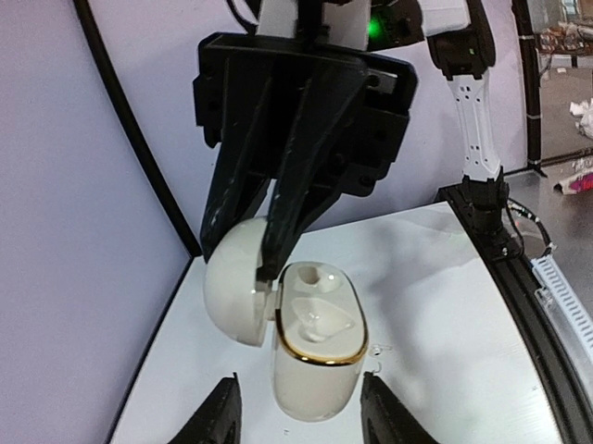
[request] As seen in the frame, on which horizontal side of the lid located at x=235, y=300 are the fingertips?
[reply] right
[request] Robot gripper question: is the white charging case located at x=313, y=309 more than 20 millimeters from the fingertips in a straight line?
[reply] yes
